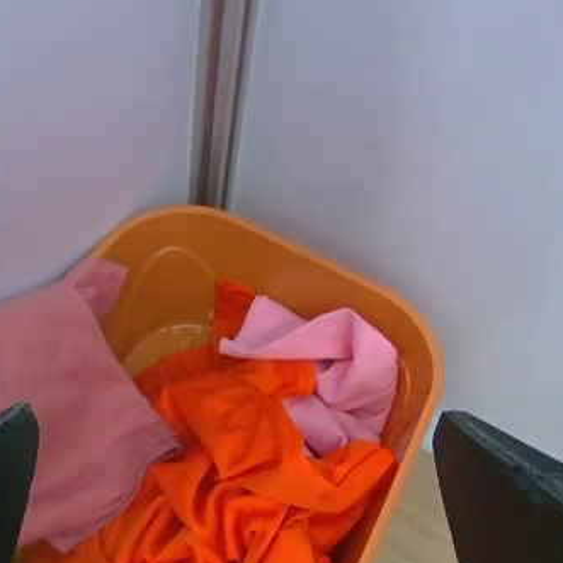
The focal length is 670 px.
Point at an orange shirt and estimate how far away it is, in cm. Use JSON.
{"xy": [223, 528], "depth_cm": 42.1}
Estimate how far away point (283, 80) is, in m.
0.474
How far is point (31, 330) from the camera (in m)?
0.444
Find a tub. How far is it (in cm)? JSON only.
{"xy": [187, 225], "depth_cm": 55.4}
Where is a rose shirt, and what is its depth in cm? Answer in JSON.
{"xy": [36, 390], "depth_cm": 44.1}
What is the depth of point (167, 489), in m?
0.439
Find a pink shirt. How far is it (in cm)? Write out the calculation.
Pixel: (325, 364)
Opposite edges: (261, 297), (381, 429)
Size in pixels = √((381 − 261)² + (429 − 297)²) = 178 px
True size ≈ 14.9 cm
Distance from the camera = focal length × true size / size in pixels = 670 × 14.9 / 178 = 56.1 cm
